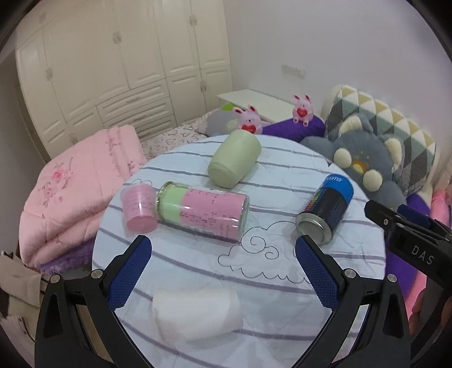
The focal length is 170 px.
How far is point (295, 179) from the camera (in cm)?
33.3
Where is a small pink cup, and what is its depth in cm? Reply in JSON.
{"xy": [137, 197], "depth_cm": 26.5}
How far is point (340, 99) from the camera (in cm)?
70.6
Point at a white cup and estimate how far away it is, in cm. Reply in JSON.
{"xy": [184, 316], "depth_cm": 12.8}
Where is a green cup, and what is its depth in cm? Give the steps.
Position in the image: (237, 153)
Opposite edges: (214, 183), (253, 135)
Size in the image = √((253 − 214)² + (183 − 135)²) = 62 px
True size ≈ 12.2 cm
Depth = focal length × true size ÷ size in the image = 170 × 12.2 ÷ 62 = 33.5 cm
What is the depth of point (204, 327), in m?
0.129
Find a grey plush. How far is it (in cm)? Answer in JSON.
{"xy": [367, 148], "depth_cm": 55.0}
